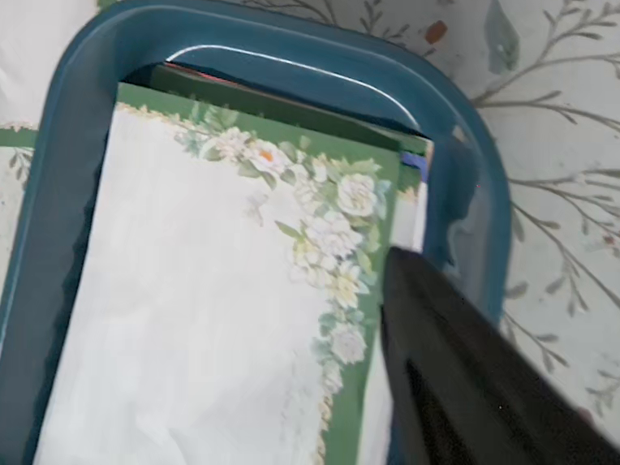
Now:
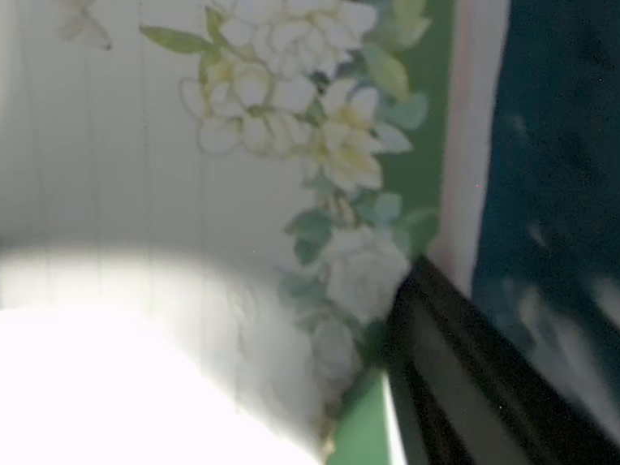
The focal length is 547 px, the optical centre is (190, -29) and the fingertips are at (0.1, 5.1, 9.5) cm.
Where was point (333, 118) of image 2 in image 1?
[342, 275]
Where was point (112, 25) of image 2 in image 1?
[265, 216]
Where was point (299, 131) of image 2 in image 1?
[329, 278]
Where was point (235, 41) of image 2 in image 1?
[310, 236]
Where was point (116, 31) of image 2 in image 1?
[266, 219]
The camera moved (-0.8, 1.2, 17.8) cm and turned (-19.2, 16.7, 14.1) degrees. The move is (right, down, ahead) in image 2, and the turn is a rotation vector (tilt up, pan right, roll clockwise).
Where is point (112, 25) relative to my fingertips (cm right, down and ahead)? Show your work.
Same point in image 1: (265, 216)
Lens distortion: small, but non-square pixels can throw off triangulation
Depth by eye ≈ 7.6 cm
Right of the camera = (x - centre x) × depth / focal length = (112 - 190) × 7.6 / 547 = -1.1 cm
Down from the camera = (y - centre y) × depth / focal length = (25 - (-29)) × 7.6 / 547 = 0.8 cm
From the fingertips = (right, down, depth) - fingertips = (-1.1, 0.8, 7.6) - (0.1, 5.1, 9.5) = (-1.2, -4.3, -1.9) cm
Between the fingers? no
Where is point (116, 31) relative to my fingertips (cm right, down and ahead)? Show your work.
Same point in image 1: (266, 219)
Lens distortion: small, but non-square pixels can throw off triangulation
Depth by eye ≈ 7.6 cm
Right of the camera = (x - centre x) × depth / focal length = (116 - 190) × 7.6 / 547 = -1.0 cm
Down from the camera = (y - centre y) × depth / focal length = (31 - (-29)) × 7.6 / 547 = 0.8 cm
From the fingertips = (right, down, depth) - fingertips = (-1.0, 0.8, 7.6) - (0.1, 5.1, 9.5) = (-1.1, -4.3, -1.9) cm
Between the fingers? no
